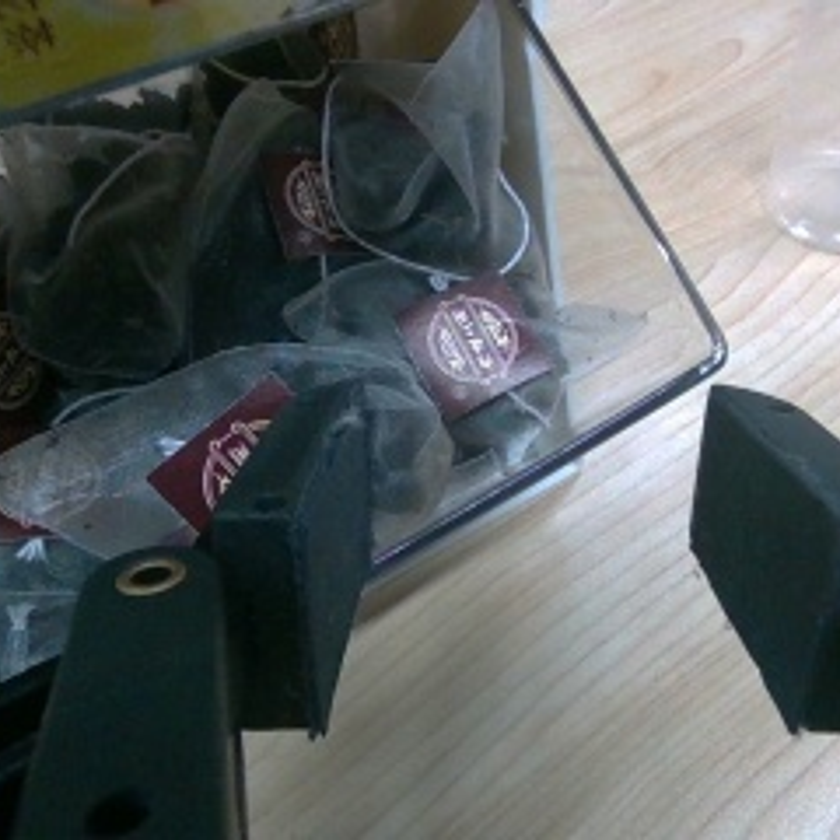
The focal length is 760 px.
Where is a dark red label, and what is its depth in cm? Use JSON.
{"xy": [194, 474], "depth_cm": 9.6}
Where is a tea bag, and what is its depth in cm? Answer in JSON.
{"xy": [432, 208], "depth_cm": 12.8}
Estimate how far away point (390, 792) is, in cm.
15.3
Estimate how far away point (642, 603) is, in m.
0.175
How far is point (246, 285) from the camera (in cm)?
12.4
